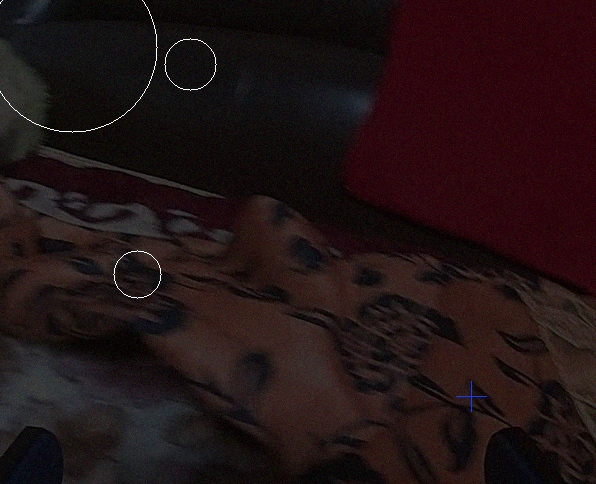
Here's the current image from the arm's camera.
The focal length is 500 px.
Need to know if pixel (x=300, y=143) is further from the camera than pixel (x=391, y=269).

Yes

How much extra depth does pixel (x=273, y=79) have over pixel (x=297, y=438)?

10.0 in

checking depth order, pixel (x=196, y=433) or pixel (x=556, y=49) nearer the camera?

Pixel (x=196, y=433)

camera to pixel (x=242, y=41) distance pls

16.7 in

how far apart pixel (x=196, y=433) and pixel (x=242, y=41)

14.2 in

